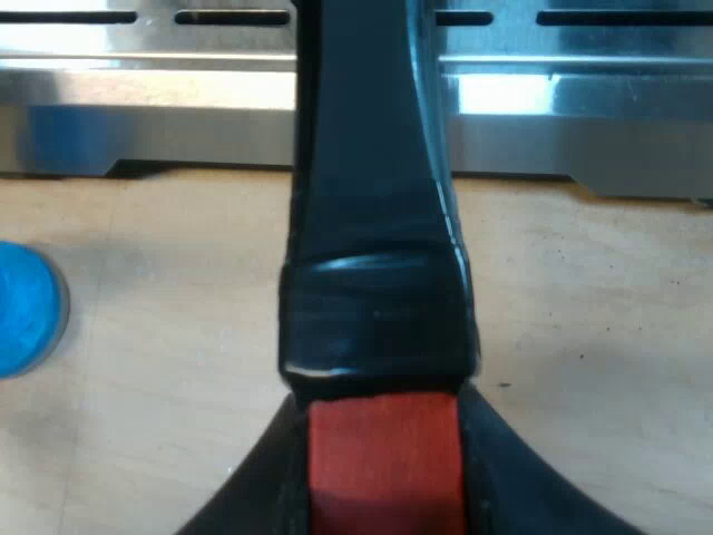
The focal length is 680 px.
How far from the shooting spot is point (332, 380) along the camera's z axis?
0.086 metres

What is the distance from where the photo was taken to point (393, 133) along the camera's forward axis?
0.305 feet

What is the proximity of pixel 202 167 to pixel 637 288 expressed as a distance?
0.164m

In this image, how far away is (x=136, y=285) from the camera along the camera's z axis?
0.253 m

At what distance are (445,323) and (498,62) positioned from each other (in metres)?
0.132

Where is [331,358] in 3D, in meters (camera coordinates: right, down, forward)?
(-0.004, 0.010, 0.086)

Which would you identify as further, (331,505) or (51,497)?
(51,497)

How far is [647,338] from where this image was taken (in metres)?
0.224

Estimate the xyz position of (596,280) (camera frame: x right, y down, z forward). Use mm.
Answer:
(78, 0, 231)

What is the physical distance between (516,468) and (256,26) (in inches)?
6.77

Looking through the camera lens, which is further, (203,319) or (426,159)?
(203,319)

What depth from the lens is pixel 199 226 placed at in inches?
10.09

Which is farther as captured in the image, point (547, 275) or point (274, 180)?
point (274, 180)

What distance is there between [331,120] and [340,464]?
4.6cm

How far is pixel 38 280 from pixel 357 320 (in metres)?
0.194

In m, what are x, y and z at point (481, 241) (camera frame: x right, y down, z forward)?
(0.041, -0.013, 0.240)

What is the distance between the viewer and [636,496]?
0.691ft

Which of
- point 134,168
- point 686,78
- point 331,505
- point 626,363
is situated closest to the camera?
point 331,505

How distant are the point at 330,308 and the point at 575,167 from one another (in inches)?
5.82

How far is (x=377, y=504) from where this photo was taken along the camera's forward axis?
8.4 cm

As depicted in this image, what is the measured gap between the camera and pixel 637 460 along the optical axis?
21.3cm

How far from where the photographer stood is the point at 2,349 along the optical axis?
0.775 ft

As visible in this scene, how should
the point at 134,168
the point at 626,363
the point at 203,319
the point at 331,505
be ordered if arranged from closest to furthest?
the point at 331,505 → the point at 626,363 → the point at 203,319 → the point at 134,168
